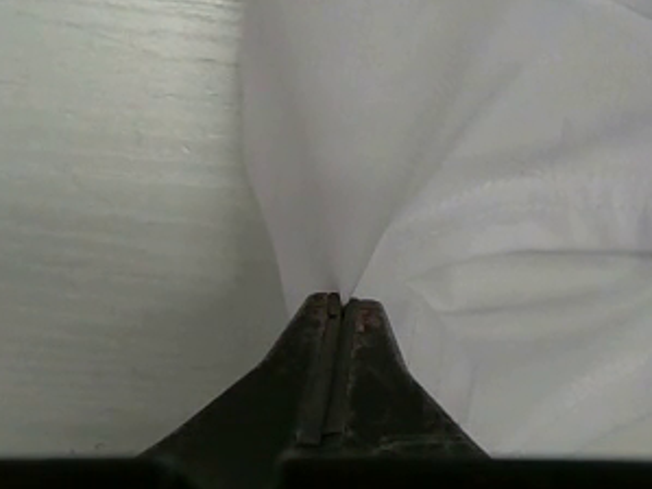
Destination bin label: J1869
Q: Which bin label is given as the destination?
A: J1869
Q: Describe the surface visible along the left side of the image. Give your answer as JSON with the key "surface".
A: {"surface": "pale, smooth surface with faint streaks like wood grain"}
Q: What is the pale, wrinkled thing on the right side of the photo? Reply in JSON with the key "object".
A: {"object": "cloth"}
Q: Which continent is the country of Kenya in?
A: Africa
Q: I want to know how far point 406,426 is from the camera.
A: 8.9 centimetres.
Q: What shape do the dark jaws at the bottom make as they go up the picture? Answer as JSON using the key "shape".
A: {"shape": "tapered, narrowing to a blunt tip"}
